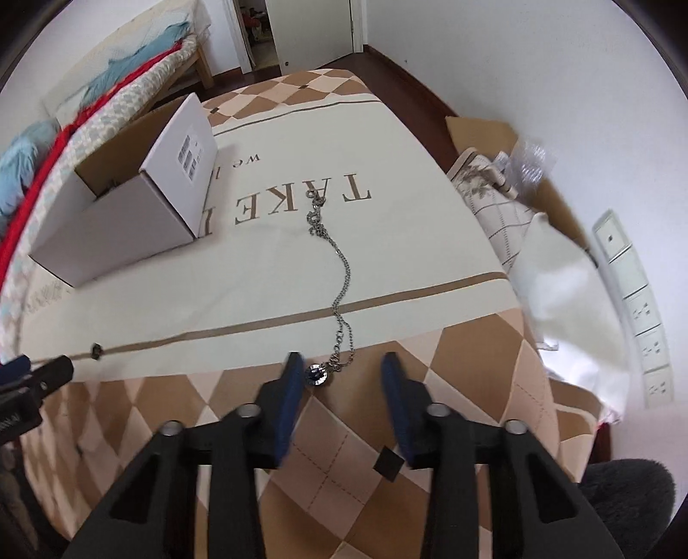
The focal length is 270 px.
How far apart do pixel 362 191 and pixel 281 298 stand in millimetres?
92

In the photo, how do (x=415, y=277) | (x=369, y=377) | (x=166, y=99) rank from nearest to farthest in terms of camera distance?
(x=369, y=377) → (x=415, y=277) → (x=166, y=99)

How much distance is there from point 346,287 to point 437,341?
57 millimetres

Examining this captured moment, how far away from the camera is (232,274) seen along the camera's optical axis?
0.504 ft

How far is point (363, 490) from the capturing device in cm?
10.2

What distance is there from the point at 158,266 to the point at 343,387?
155 millimetres

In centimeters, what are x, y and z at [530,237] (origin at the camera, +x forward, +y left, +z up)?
(43.2, -38.1, 11.2)

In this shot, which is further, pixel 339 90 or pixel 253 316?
pixel 339 90

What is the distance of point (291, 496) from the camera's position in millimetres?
102

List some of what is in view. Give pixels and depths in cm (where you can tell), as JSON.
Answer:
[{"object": "box", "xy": [129, 215], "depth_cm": 12.5}, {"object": "silver chain necklace", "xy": [348, 274]}, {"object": "ring", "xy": [96, 351]}]

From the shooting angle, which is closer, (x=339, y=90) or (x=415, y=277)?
(x=415, y=277)

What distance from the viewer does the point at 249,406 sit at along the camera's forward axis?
0.075 metres

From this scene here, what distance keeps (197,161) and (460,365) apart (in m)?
0.229

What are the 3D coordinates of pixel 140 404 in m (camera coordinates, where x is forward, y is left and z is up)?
(0.122, 0.129, -0.072)

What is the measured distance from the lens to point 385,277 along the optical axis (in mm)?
146

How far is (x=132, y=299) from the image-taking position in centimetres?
15.3

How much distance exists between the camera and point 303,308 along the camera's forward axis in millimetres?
142

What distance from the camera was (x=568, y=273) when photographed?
0.380 m
